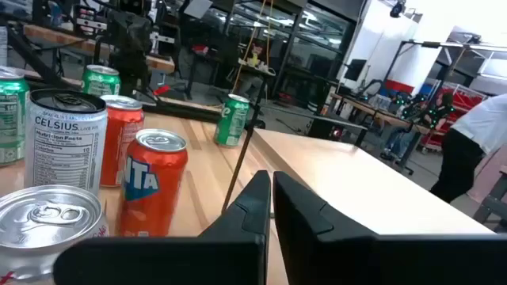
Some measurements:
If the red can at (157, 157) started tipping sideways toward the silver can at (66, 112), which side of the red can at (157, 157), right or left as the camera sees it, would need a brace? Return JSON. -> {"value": "left"}
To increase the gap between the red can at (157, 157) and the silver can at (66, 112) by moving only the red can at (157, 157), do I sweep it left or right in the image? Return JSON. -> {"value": "right"}
